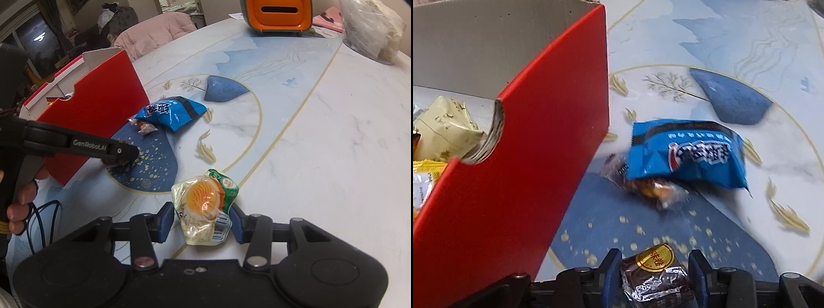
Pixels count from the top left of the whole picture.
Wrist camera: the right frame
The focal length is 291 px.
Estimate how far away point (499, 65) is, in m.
0.201
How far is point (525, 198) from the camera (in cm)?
13.0
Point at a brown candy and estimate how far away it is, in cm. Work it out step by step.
Location: (655, 283)
Edge pixels: (624, 293), (684, 268)
Span in the image = √((684 − 624)² + (293 − 268)²) = 65 px
Actual span ≈ 3.2 cm
Depth = focal length × actual span / span in the image = 291 × 3.2 / 65 = 14.3 cm
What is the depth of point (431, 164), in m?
0.160
